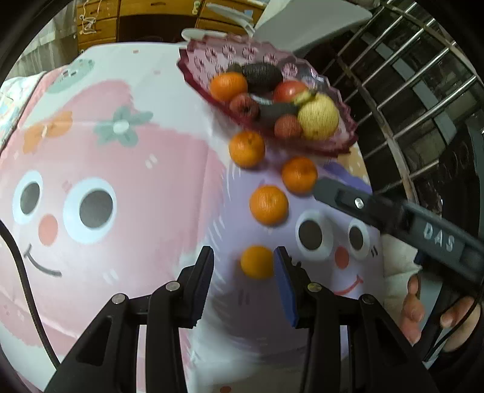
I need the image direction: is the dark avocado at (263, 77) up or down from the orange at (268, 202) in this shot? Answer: up
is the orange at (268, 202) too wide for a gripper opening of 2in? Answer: nope
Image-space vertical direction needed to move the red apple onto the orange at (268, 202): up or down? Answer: down
